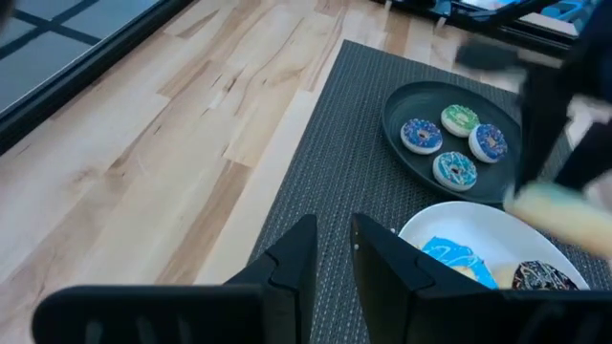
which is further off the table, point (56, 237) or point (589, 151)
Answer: point (589, 151)
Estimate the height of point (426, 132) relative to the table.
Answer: 2.2cm
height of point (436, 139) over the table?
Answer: 2.3cm
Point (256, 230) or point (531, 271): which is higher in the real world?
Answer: point (531, 271)
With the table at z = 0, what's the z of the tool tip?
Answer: 17.2cm
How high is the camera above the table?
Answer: 26.9cm
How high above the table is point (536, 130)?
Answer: 14.9cm
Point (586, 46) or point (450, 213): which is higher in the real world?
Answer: point (586, 46)
